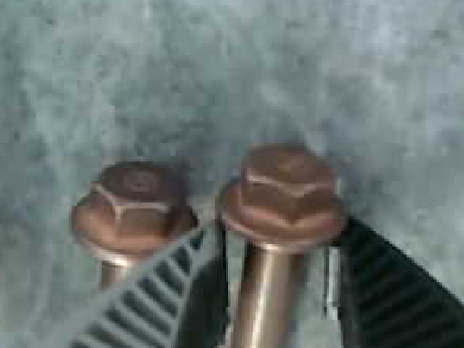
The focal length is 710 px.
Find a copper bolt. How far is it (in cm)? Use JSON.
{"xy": [134, 210], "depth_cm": 12.0}
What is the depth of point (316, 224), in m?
0.11
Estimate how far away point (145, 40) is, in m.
0.12
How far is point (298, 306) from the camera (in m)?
0.14
